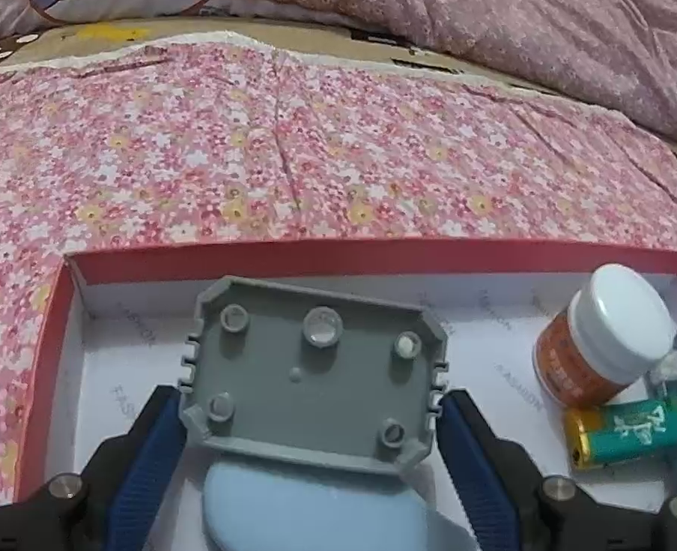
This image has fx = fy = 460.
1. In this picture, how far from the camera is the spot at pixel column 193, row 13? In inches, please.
19.2 inches
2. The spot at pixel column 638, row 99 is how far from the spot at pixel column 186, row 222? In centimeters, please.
60.3 centimeters
